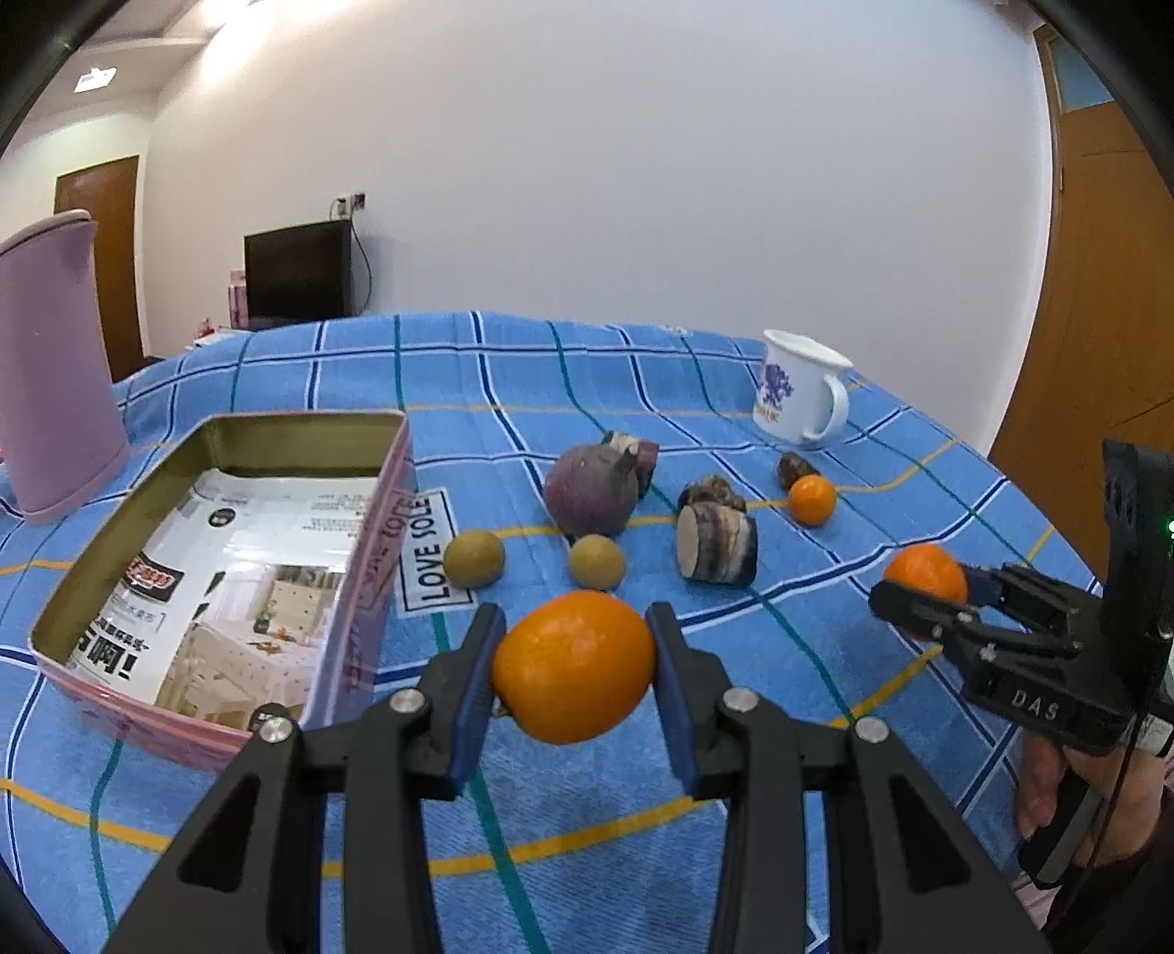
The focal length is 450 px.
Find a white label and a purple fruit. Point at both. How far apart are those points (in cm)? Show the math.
White label: pixel (422, 588), depth ≈ 19.8 cm
Purple fruit: pixel (593, 488), depth ≈ 22.3 cm
Difference across the image ≈ 9.3 cm
Depth difference = 22.3 − 19.8 = 2.5 cm
Straight-line distance = √(difference across the image² + depth difference²) = √(9.3² + 2.5²) = 9.6 cm
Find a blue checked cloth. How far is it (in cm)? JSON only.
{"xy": [577, 849], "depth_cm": 10.9}
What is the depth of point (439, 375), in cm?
37.3
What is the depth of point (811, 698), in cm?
16.3
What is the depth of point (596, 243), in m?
1.219
